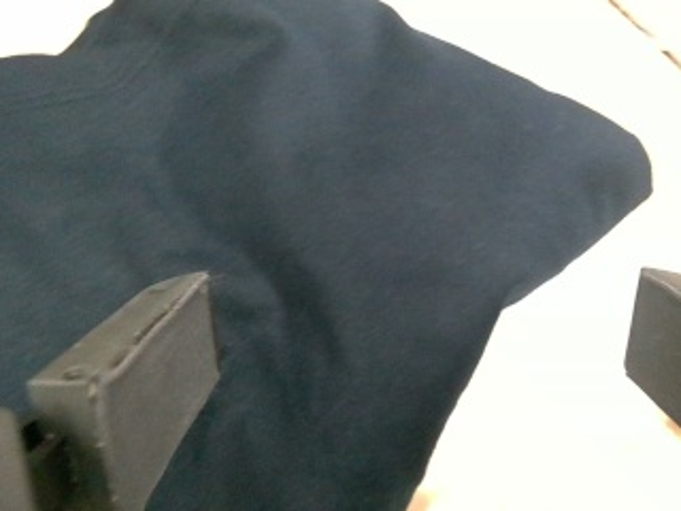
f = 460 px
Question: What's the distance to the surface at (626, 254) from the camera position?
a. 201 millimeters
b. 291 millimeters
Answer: a. 201 millimeters

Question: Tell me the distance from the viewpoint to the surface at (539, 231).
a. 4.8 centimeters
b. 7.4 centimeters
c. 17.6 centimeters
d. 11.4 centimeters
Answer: d. 11.4 centimeters

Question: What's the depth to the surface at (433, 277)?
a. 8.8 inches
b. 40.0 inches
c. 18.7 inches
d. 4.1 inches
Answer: d. 4.1 inches

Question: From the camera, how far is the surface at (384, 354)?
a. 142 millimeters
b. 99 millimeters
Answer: b. 99 millimeters

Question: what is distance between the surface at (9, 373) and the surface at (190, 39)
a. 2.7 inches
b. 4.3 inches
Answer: b. 4.3 inches

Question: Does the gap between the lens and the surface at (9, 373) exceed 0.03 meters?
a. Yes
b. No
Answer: a. Yes

